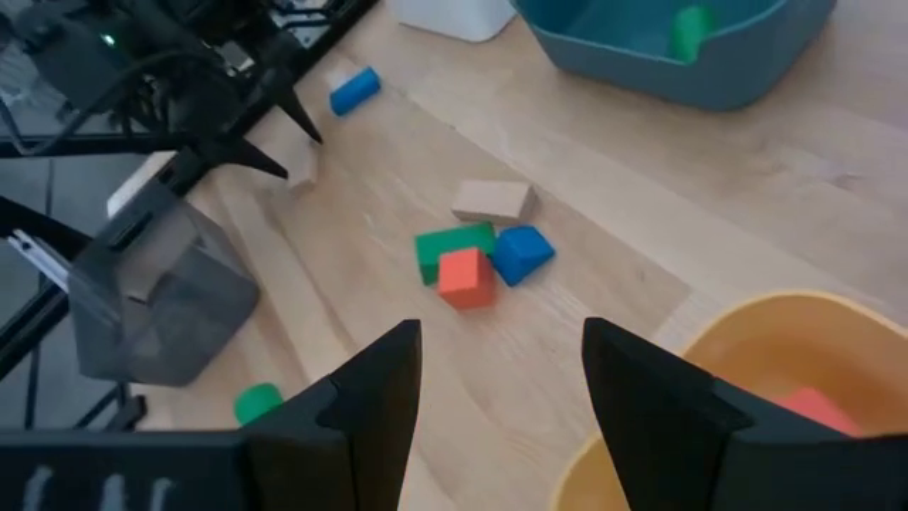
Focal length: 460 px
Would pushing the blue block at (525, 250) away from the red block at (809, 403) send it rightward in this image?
No.
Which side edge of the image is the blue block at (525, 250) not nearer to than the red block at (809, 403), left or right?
Right.
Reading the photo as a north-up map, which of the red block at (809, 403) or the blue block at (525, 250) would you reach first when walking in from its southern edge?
The red block.
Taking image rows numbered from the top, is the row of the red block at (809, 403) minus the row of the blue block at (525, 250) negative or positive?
Positive.
